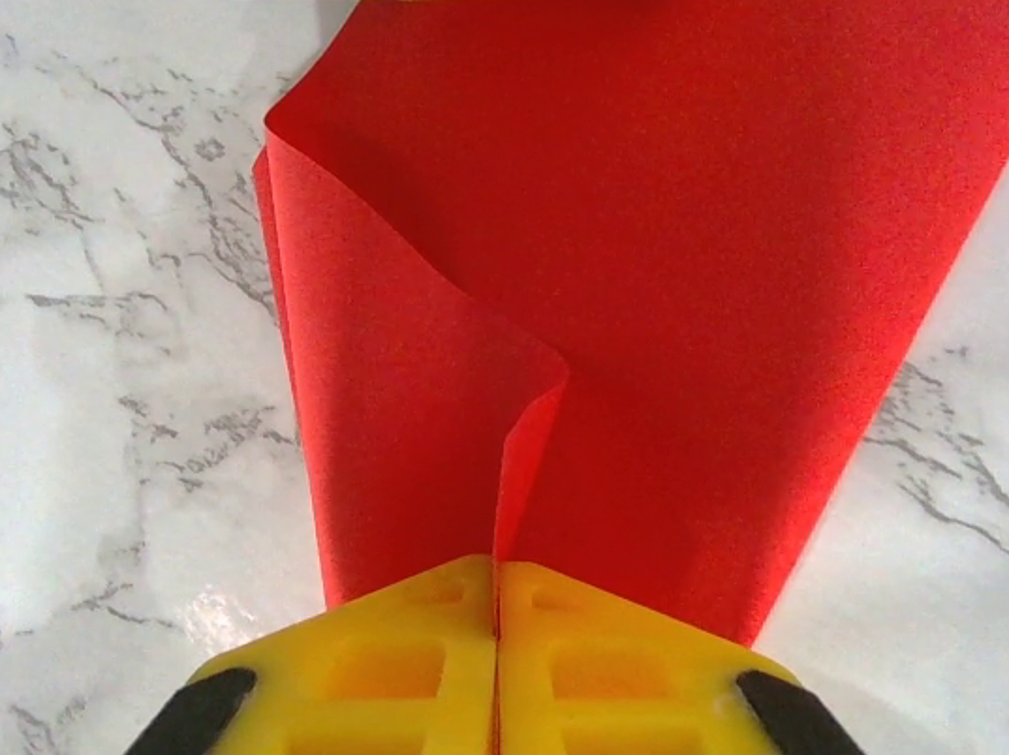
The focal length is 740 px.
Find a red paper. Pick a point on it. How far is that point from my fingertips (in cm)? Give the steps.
Where the fingertips would meet: pixel (500, 597), depth: about 9.3 cm
Red paper: pixel (636, 231), depth: about 10.0 cm
Ahead = object depth - fingertip depth = 10.0 - 9.3 = 0.7 cm
Right of the fingertips: about 1.8 cm
Down from the fingertips: about -4.7 cm
Straight-line distance = sqrt(ahead^2 + right^2 + down^2) = sqrt(0.7^2 + 1.8^2 + (-4.7)^2) = 5.1 cm
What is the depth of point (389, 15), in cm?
11.8
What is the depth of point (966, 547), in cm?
8.5
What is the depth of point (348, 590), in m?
0.10
